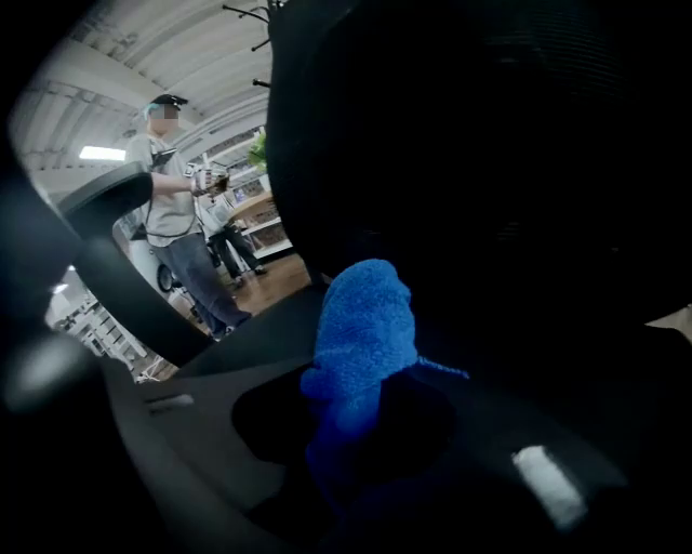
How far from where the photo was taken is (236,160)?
7.032 feet

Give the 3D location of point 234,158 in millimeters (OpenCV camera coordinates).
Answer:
(-1891, -1930, 2031)

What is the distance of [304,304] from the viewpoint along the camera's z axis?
0.645ft

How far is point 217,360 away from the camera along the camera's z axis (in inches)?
4.94

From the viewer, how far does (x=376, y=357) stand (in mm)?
70

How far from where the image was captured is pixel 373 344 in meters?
0.07

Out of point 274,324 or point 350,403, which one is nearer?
point 350,403

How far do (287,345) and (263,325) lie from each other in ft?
0.16

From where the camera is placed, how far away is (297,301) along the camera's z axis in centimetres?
20.5

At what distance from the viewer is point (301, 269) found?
1.76m

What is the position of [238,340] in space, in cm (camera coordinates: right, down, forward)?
(-11.8, 7.0, 14.9)

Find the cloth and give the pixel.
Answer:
(361,325)

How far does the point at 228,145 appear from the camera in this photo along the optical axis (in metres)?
2.08

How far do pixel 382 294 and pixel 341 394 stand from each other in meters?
0.05

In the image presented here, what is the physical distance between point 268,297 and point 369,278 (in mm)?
1521

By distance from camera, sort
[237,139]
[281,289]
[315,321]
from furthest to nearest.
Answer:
[237,139]
[281,289]
[315,321]

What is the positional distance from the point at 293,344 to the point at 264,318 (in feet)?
0.20

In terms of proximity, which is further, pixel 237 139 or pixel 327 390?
pixel 237 139
